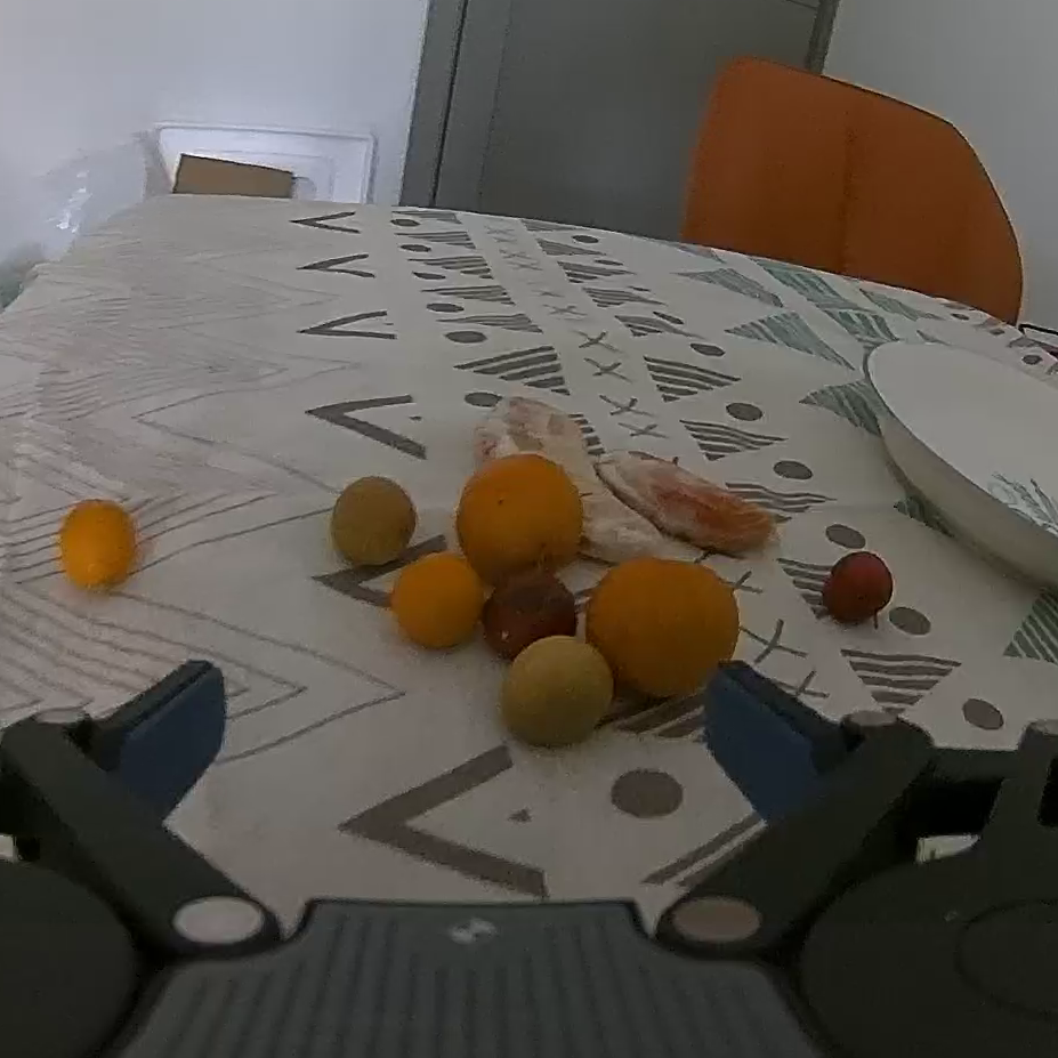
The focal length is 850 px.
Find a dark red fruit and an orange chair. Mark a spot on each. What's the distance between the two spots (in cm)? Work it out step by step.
Dark red fruit: at (531, 611), depth ≈ 22.2 cm
Orange chair: at (856, 188), depth ≈ 88.0 cm
Difference across the image ≈ 56.7 cm
Depth difference = 88.0 - 22.2 = 65.8 cm
Distance = √(difference across the image² + depth difference²) = √(56.7² + 65.8²) = 86.9 cm
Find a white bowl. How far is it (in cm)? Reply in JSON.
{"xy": [1050, 485], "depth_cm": 37.4}
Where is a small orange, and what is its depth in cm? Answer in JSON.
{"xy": [97, 542], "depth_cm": 21.8}
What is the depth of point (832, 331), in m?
0.505
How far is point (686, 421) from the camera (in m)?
0.368
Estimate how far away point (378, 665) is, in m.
0.216
